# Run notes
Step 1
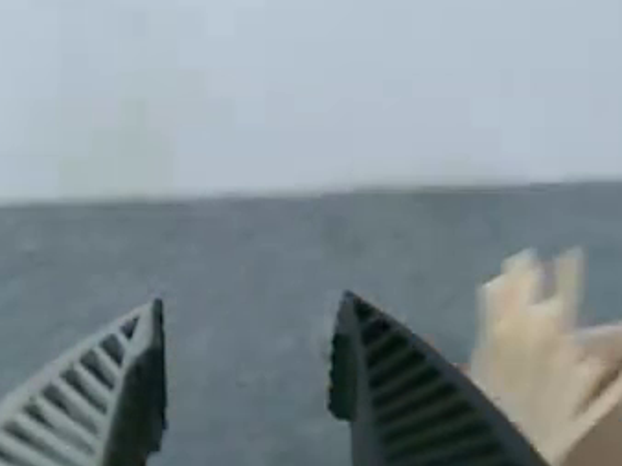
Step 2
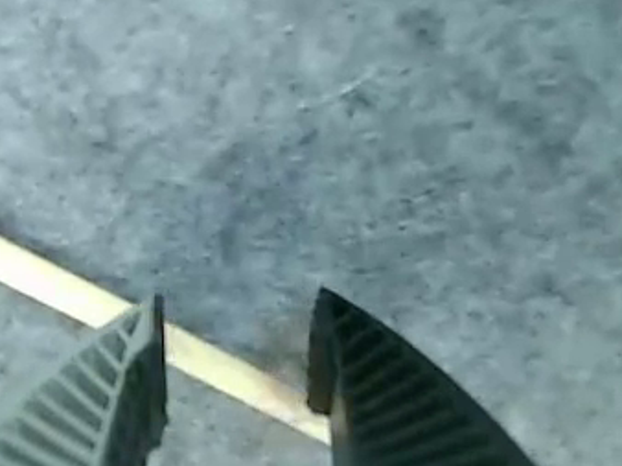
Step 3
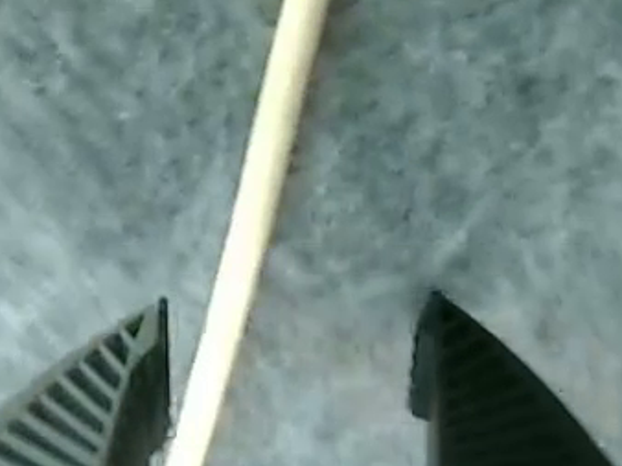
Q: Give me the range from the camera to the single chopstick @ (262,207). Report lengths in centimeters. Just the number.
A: 12.9
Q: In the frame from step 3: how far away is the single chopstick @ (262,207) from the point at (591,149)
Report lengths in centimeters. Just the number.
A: 5.0
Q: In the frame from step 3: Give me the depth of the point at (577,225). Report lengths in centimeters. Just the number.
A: 13.4
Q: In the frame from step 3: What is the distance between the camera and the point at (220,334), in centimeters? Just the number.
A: 13.7
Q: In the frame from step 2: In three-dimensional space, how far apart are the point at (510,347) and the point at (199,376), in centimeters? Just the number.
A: 5.1
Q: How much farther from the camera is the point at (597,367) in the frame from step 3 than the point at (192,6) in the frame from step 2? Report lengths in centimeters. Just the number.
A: 4.0
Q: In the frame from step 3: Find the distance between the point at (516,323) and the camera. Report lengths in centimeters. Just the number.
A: 14.1
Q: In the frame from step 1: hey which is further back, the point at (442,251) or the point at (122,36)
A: point at (442,251)
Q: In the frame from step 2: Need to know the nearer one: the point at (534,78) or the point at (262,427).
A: point at (534,78)
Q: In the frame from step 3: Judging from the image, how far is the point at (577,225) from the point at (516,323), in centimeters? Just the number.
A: 1.9
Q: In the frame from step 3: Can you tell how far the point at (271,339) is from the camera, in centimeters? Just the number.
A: 14.2
